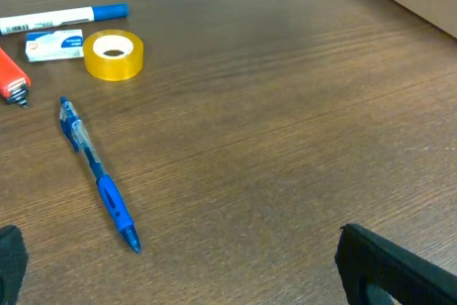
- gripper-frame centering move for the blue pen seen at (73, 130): Left by 8.7 centimeters; down by 4.0 centimeters.
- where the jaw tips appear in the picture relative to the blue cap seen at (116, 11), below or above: Below.
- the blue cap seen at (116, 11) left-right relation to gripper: Left.
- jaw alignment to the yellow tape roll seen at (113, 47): Left by 6.9 centimeters; up by 0.6 centimeters.
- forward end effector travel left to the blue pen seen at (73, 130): 15.3 centimeters.
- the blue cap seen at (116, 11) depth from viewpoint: 35.0 centimeters.
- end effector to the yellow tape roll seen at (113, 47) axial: 24.1 centimeters.
